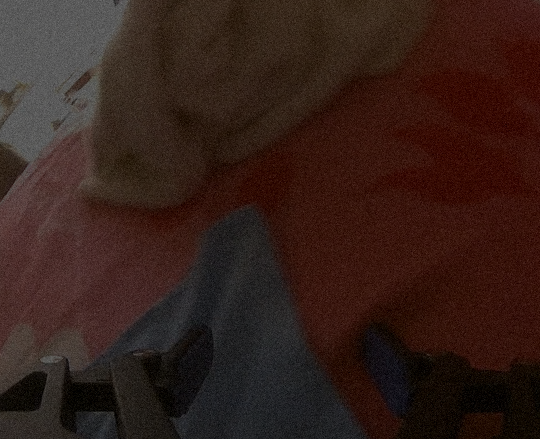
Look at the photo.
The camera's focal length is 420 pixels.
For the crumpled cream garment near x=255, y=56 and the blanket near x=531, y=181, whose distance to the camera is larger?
The crumpled cream garment
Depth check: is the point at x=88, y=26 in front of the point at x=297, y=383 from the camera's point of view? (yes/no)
No
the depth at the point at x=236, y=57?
Approximately 24.8 cm
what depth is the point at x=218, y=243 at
Approximately 23.4 cm
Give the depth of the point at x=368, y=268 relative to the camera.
Approximately 17.5 cm
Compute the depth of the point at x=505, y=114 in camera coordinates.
Approximately 17.4 cm
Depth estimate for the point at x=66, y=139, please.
Approximately 52.5 cm
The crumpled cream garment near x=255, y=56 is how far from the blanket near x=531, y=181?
Approximately 17.4 cm
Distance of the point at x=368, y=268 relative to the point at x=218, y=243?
Approximately 9.3 cm
